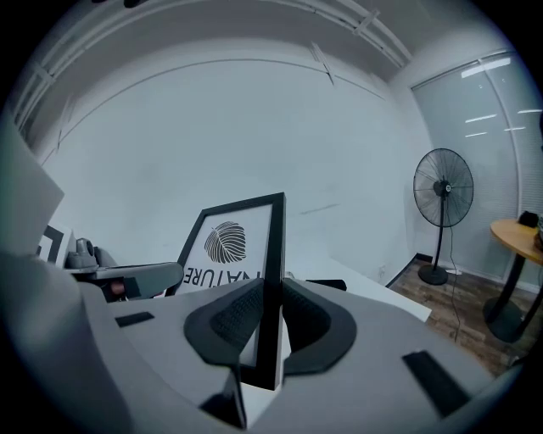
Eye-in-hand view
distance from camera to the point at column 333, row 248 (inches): 30.3
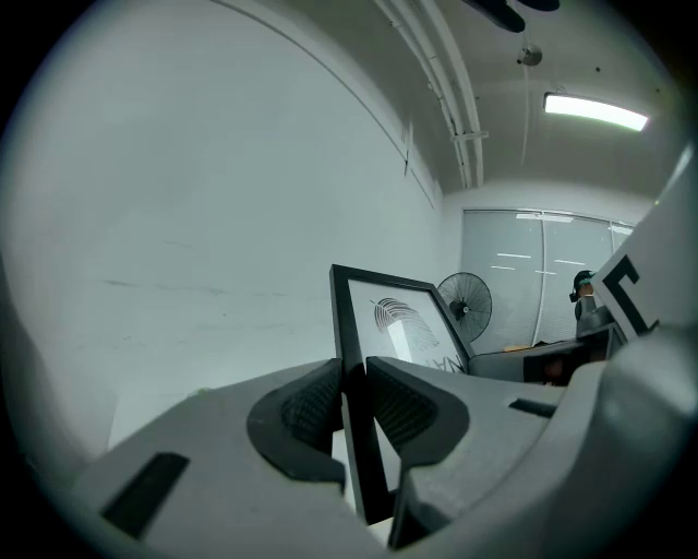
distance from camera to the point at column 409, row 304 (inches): 6.3
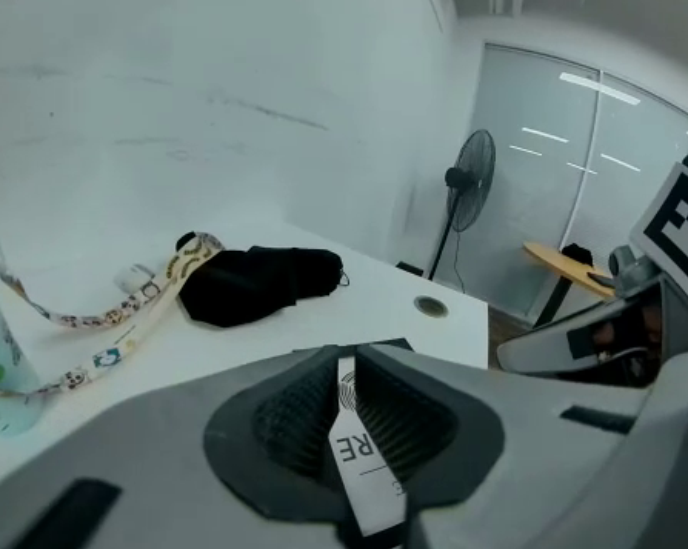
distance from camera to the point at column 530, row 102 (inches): 51.2
